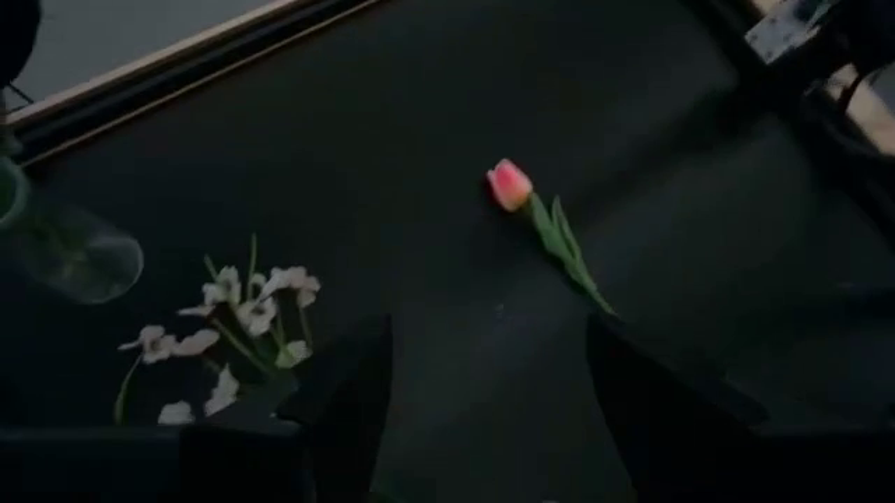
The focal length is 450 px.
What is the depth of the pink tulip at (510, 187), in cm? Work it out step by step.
Real span ≈ 4.3 cm
Edges: (495, 168), (523, 203)
Apparent span = √((523 − 495)² + (203 − 168)²) = 45 px
Distance = focal length × real span ÷ apparent span = 450 × 4.3 ÷ 45 = 43.0 cm
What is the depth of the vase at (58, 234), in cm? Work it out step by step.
Real span ≈ 5.1 cm
Edges: (31, 277), (75, 208)
Apparent span = √((75 − 31)² + (277 − 208)²) = 82 px
Distance = focal length × real span ÷ apparent span = 450 × 5.1 ÷ 82 = 28.0 cm
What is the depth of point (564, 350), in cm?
43.8
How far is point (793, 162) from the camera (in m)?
0.599
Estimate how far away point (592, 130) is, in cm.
51.7
